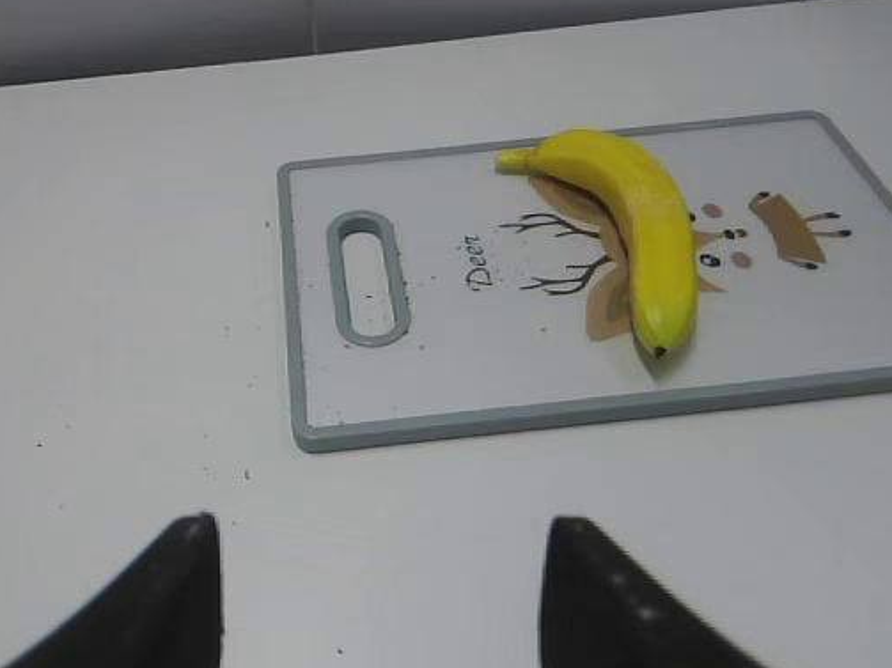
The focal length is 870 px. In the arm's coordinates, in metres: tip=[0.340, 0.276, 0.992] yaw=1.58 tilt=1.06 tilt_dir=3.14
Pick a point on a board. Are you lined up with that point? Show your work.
Board: at (502, 415)
Where the gripper would land if it went straight down: below the picture
Offset right in the picture ≈ 0.070 m
Offset up in the picture ≈ 0.197 m
Picture right, in the arm's axes = (cos(yaw), sin(yaw)) = (cos(1.58), sin(1.58)) = (-0.009, 1.000)
Picture up, in the arm's axes = (-sin(yaw), cos(yaw)) = (-1.000, -0.009)
Move = offset right · picture right + offset up · picture up = 0.070 · (-0.009, 1.000) + 0.197 · (-1.000, -0.009) = (-0.198, 0.068) m
Goal = tip + move = (0.340, 0.276) + (-0.198, 0.068) = (0.142, 0.344) m
Distance to move = √((-0.198)² + 0.068²) = 0.209 m
Lined up (within 0.02 m)? 0.209 ≥ 0.02, so no
